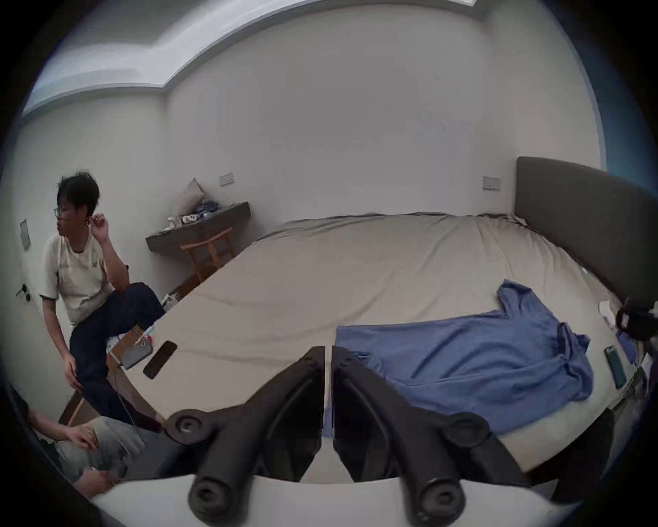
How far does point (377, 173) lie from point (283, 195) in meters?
0.756

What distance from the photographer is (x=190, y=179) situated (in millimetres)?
1591

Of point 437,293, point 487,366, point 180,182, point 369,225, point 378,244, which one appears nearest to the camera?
point 487,366

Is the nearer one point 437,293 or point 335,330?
point 335,330

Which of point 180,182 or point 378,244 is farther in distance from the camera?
point 180,182

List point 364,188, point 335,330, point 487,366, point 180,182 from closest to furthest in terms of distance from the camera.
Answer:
point 487,366
point 335,330
point 364,188
point 180,182

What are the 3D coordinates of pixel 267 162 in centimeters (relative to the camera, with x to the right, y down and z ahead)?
(-50.3, -82.4, 139.7)

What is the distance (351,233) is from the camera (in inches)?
44.20

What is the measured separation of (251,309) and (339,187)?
1.120 metres

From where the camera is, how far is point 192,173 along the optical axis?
1552 millimetres

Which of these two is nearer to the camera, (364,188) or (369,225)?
(369,225)

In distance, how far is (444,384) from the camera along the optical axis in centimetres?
28.8

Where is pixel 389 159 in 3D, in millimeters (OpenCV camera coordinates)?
(422, -740, 1208)

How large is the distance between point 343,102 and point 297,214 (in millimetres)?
958

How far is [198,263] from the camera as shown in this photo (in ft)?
4.677

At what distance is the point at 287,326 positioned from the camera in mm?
516

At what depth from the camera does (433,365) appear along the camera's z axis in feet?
1.092

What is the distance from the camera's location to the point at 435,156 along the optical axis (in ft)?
3.647

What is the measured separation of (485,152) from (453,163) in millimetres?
300

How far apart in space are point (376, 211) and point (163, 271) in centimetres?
212.9

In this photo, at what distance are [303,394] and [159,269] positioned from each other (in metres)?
2.230

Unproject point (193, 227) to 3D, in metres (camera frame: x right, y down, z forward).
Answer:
(-0.932, -0.249, 1.114)

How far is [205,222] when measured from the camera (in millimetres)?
1150
